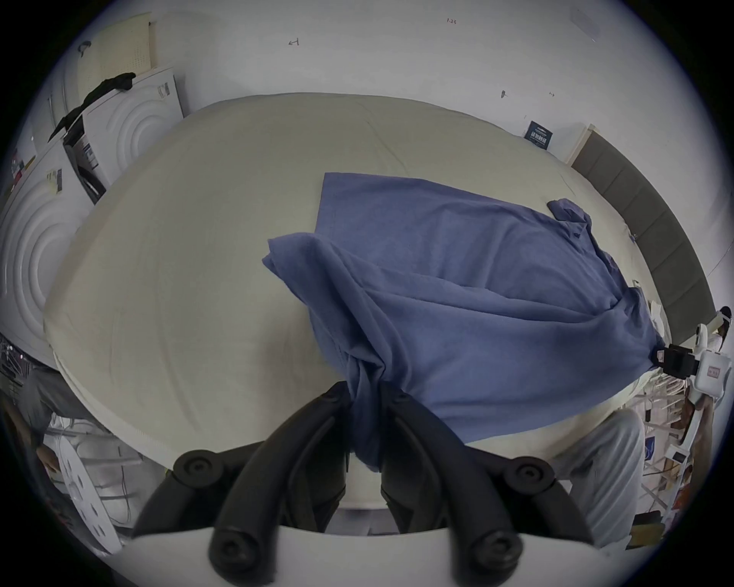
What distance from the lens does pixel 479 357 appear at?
0.16m

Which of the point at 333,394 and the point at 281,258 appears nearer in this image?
the point at 333,394

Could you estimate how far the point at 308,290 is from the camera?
0.12 metres

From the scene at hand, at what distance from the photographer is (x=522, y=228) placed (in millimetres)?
249

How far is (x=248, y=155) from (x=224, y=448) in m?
0.42

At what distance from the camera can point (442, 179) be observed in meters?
0.30

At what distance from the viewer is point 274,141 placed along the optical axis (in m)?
0.32

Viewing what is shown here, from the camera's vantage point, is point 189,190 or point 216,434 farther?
point 189,190

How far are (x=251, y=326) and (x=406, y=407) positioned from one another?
0.14 metres

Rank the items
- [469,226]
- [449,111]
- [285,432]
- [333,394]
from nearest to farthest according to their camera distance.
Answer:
[285,432], [333,394], [469,226], [449,111]

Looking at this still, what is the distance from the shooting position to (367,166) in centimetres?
29.4

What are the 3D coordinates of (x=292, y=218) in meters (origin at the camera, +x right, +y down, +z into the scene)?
(-0.085, -0.086, 0.227)

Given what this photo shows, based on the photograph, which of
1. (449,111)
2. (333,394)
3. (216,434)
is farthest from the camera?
(449,111)

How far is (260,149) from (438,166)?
324 millimetres

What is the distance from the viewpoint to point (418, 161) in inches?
12.68

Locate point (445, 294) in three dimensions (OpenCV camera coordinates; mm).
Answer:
(66, 0, 176)

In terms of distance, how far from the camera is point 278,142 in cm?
32.3

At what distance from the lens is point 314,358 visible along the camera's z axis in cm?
15.9

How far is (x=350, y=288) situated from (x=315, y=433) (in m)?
0.08

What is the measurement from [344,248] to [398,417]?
160 millimetres

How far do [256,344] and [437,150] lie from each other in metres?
0.46

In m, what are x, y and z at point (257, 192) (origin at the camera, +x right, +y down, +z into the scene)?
(-0.148, -0.137, 0.245)

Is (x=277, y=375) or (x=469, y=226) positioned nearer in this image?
(x=277, y=375)
